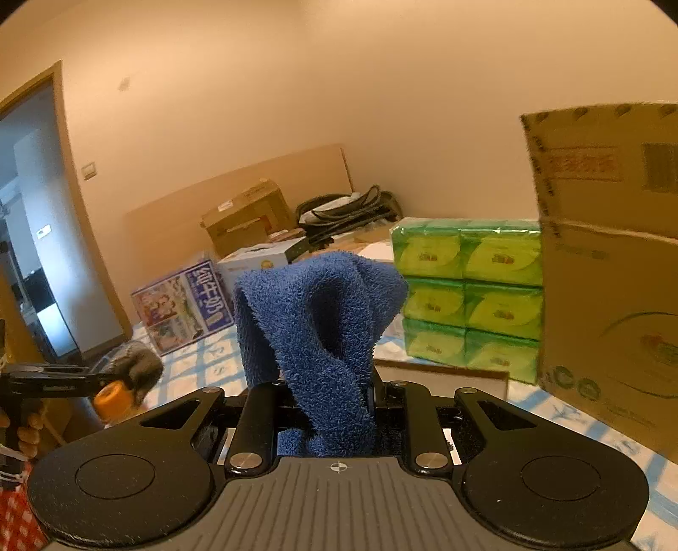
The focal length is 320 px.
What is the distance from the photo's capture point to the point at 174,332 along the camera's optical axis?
0.885 meters

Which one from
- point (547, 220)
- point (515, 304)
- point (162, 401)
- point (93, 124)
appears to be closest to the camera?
point (547, 220)

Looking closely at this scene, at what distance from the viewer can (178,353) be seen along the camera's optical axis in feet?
2.861

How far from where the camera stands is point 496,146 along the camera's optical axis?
868 mm

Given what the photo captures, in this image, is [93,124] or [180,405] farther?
[93,124]

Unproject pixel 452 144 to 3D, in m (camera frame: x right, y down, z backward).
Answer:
(0.425, -0.551, -1.041)

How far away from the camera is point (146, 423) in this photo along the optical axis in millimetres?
72

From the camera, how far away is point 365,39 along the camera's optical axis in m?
1.136

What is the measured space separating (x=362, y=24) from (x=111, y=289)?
6.302ft

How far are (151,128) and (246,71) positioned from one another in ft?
2.081

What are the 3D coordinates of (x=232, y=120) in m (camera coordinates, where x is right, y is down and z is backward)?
(-0.603, -0.966, -1.525)

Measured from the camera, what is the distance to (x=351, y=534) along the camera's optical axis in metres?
0.042

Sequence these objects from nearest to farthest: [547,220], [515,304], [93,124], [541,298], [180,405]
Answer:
[180,405]
[547,220]
[541,298]
[515,304]
[93,124]

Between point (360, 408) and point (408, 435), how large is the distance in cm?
2.5

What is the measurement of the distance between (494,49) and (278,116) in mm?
1285

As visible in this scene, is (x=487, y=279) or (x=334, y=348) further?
(x=487, y=279)

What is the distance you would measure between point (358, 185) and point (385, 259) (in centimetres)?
130.4

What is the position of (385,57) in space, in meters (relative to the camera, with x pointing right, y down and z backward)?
(0.203, -1.029, -1.101)

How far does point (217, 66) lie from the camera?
4.565 ft

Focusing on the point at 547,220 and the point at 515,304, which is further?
the point at 515,304

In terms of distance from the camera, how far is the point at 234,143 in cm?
156.3

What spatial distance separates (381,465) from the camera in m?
0.061

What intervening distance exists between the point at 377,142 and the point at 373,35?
55.4 cm
